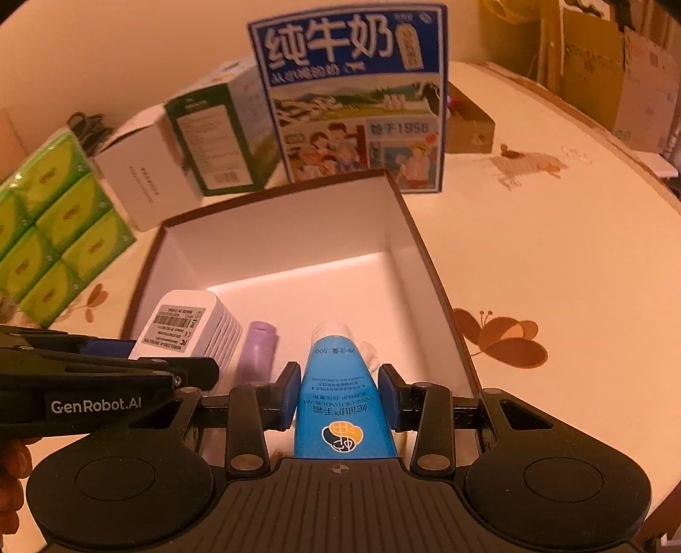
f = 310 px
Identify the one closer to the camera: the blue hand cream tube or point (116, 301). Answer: Should be the blue hand cream tube.
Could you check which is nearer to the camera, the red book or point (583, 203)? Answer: I don't see any red book in this image.
